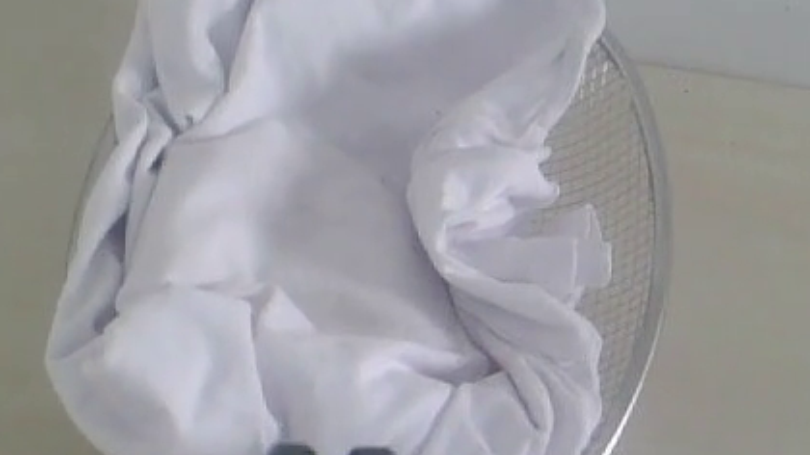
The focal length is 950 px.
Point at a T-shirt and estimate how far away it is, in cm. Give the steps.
Position in the image: (334, 245)
Edges: (99, 157), (662, 292)
Size in the image = sqrt((662 - 99)**2 + (292 - 157)**2) = 579 px
Physical size ~ 21.5 cm
Distance from the camera = focal length * physical size / size in the image = 950 * 21.5 / 579 = 35.3 cm
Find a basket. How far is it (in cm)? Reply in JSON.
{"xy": [631, 245], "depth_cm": 38.8}
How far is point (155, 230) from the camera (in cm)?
31.3
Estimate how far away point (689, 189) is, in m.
0.476
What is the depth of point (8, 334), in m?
0.379
